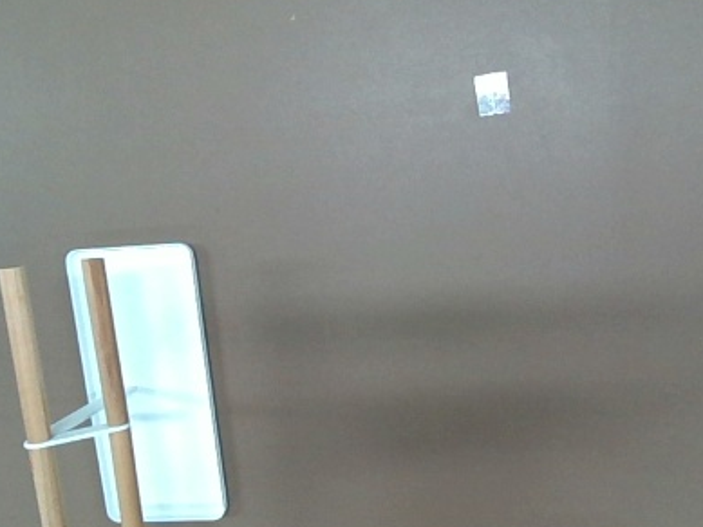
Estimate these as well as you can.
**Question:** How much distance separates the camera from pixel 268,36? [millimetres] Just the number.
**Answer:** 556

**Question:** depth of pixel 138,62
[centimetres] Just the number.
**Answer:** 57.7

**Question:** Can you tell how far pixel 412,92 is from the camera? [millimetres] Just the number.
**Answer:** 542

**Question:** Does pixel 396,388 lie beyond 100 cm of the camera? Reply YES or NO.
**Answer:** NO.

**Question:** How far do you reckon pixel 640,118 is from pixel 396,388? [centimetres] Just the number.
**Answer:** 28.6

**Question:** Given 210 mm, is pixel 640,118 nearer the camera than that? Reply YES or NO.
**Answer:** NO.

